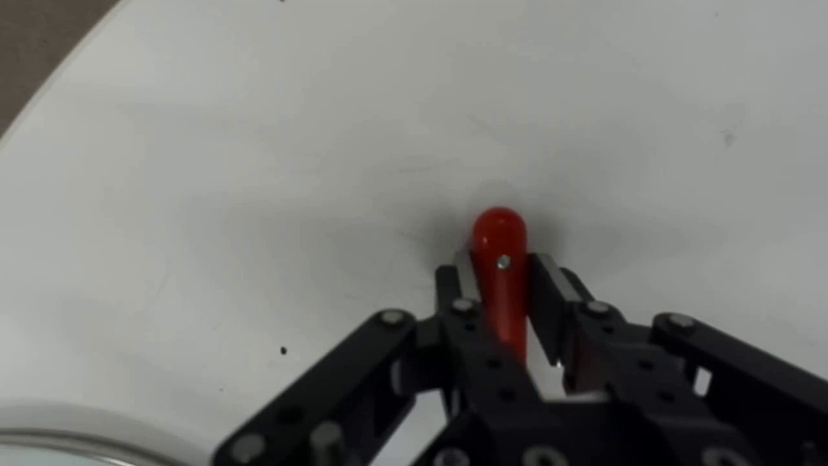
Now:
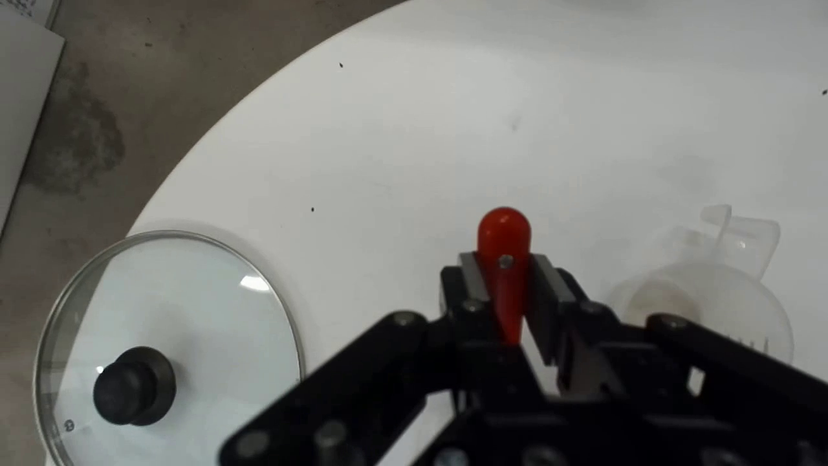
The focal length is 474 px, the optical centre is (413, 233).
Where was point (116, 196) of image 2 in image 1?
out of view
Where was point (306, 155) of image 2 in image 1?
[222, 243]
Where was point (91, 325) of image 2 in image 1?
out of view
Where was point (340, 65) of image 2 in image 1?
out of view
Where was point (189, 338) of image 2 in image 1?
out of view
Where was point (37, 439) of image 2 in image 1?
out of view
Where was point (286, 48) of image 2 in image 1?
out of view
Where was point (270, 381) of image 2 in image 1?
out of view
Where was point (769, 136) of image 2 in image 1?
out of view
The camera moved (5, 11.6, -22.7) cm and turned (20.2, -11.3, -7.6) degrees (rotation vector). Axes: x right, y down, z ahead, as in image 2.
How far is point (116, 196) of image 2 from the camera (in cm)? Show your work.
In image 1: out of view, so can't triangulate
Estimated depth ≈ 125.9 cm
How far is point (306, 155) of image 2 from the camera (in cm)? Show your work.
In image 1: (222, 243)
Lens distortion: small
With the camera's turn undone = (222, 243) rotated by (-20.2, 11.3, 7.6) degrees = (305, 393)
Shift in y = 393 − 155 = 238 px
Pixels from centre = 393 − 233 = 160 px
Depth = (focal length × move down − pixels from centre × move ahead) ÷ shift = (474 × 11.6 − 160 × (-22.7)) ÷ 238 = (5498.4 − (-3632)) ÷ 238 = 9130.4 ÷ 238 = 38.4 cm
